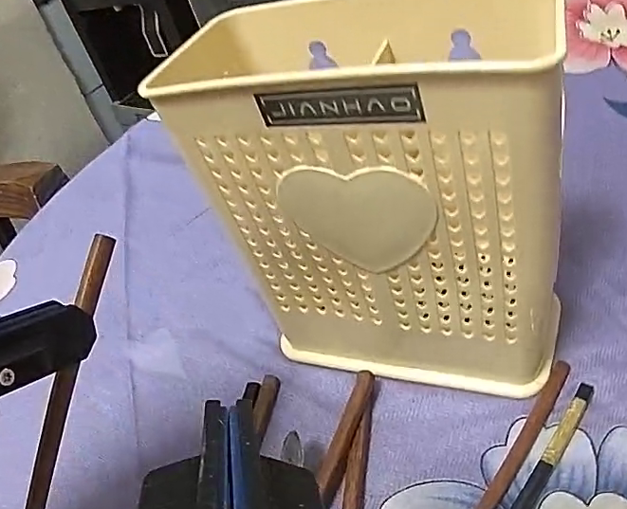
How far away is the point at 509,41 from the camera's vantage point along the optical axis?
0.647 ft

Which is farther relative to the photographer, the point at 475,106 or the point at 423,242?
the point at 423,242

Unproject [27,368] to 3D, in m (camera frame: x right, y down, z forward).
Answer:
(-0.081, 0.033, 0.150)

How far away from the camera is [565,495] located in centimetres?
19.9

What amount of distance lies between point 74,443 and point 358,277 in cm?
17.7

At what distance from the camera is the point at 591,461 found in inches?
8.10

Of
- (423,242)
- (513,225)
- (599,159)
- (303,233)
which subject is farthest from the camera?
(599,159)

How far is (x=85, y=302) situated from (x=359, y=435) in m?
0.129

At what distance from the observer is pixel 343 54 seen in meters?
0.229

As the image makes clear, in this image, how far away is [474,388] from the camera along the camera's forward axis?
245mm

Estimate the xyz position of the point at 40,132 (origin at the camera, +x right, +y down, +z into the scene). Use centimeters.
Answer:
(-51.2, -23.7, 100.5)

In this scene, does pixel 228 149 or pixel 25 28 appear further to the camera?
pixel 25 28

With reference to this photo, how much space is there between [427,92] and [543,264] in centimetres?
7.5

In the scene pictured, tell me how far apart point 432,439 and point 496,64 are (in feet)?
0.518

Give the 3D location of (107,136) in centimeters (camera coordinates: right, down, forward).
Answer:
(-41.4, -24.5, 112.1)

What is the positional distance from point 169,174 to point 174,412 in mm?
231

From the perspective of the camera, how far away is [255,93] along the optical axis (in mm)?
176

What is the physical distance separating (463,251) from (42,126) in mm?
1016

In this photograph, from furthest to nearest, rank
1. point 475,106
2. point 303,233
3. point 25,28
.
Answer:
point 25,28
point 303,233
point 475,106

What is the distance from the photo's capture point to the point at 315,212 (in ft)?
0.675

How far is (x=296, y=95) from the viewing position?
171 millimetres

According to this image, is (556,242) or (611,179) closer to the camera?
(556,242)

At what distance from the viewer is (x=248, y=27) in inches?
9.25
